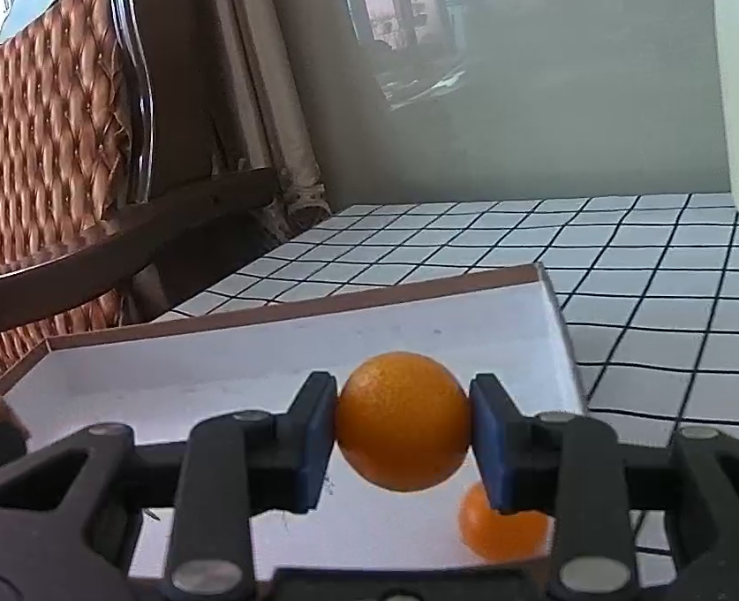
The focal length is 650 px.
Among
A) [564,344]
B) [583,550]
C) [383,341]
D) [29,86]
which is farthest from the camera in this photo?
[29,86]

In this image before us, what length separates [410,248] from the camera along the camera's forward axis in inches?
22.00

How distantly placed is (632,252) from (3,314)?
492 mm

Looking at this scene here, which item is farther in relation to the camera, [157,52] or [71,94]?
[71,94]

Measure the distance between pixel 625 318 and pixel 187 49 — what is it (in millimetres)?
563

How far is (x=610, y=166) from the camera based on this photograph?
57.9 cm

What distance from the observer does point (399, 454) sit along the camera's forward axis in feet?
0.419

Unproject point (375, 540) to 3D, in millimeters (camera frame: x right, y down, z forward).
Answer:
(2, 94, 247)

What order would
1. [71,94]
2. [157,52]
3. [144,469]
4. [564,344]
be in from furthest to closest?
[71,94] > [157,52] > [564,344] > [144,469]

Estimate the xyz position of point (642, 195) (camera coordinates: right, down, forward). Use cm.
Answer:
(25.3, -9.4, 57.2)

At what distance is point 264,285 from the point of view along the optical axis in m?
0.561

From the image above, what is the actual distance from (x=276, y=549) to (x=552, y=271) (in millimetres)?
280

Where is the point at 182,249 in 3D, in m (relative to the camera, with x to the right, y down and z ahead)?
(-0.196, -0.051, 0.671)

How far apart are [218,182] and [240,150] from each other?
0.317 feet

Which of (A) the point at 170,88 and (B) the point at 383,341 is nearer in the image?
(B) the point at 383,341

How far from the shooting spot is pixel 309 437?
0.106 metres

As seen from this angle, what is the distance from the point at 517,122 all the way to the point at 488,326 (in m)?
0.330

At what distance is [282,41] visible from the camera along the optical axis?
2.370 ft

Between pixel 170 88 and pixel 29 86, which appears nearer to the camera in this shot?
pixel 170 88

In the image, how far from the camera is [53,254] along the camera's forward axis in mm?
562

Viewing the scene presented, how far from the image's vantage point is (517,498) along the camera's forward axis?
97 millimetres

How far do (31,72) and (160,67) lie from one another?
270 millimetres

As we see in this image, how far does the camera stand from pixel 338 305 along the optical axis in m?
0.372
